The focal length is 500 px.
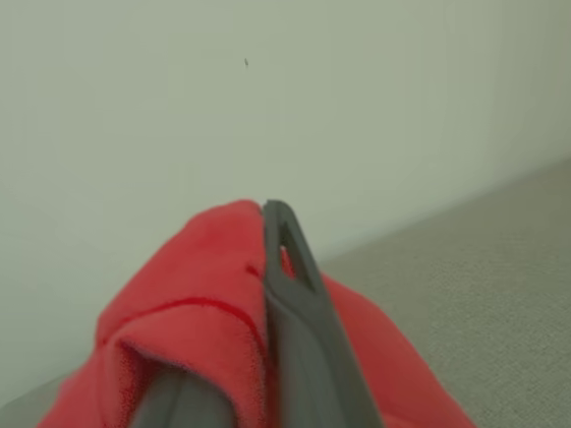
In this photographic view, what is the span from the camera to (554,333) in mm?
372

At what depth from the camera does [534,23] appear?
0.565m

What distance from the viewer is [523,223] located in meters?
0.493

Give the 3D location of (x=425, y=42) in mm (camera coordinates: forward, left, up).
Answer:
(527, -143, 175)

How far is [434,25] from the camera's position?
519 millimetres

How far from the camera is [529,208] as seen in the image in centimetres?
51.7

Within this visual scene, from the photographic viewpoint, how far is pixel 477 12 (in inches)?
20.69

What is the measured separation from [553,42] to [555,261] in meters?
0.293

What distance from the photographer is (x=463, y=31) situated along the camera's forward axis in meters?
0.535

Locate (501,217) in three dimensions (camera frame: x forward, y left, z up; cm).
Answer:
(50.7, -20.6, -0.3)

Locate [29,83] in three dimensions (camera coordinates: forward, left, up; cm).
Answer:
(35.6, 19.0, 9.7)

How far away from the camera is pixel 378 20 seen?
0.491m

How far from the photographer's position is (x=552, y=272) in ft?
1.406
